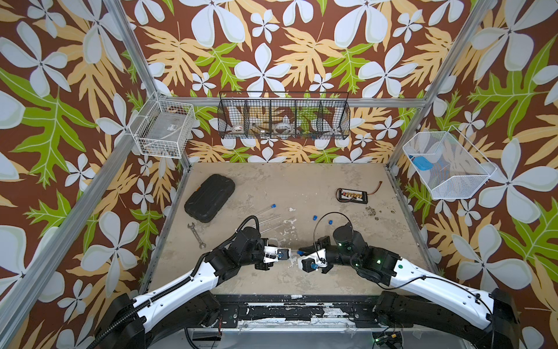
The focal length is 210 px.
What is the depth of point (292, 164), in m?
1.25
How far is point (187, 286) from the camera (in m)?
0.50
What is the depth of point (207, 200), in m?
1.00
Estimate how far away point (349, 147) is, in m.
1.19
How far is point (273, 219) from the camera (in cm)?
100.4
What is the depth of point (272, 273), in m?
0.85
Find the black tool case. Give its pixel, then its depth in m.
(210, 198), 1.005 m
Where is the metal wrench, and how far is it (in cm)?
(202, 245), 92.0 cm
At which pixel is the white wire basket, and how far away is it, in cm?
(164, 129), 87.3 cm
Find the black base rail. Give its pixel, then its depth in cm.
(343, 311), 76.8 cm
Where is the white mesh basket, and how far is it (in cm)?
(436, 156), 89.9 cm
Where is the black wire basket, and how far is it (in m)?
(304, 115), 1.004 m
